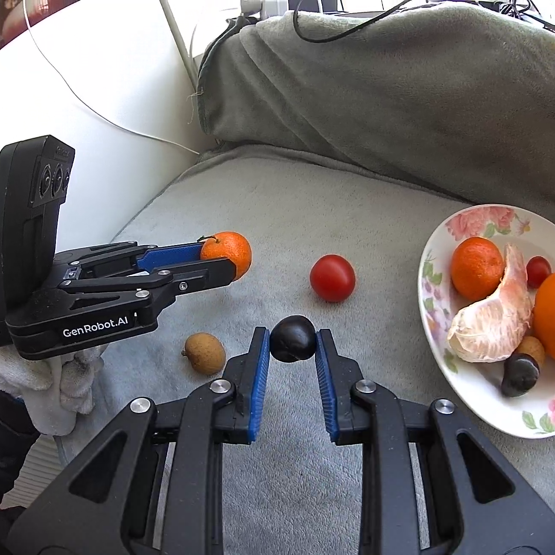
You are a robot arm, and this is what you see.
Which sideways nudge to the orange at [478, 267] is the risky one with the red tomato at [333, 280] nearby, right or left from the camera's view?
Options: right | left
left
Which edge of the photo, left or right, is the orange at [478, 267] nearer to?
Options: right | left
right
